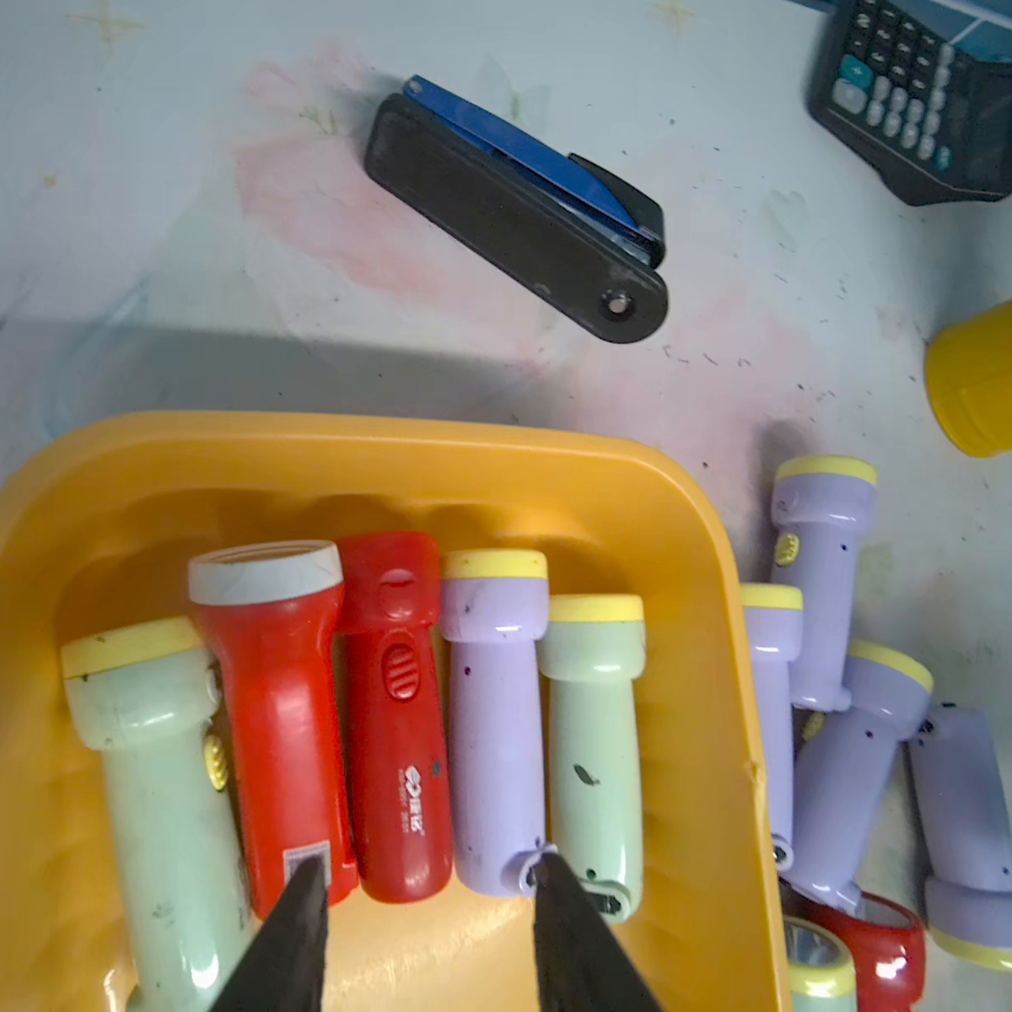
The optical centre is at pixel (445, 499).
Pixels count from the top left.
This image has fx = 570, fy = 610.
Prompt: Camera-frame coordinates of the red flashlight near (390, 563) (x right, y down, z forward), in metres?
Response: (-0.015, 0.008, 0.201)

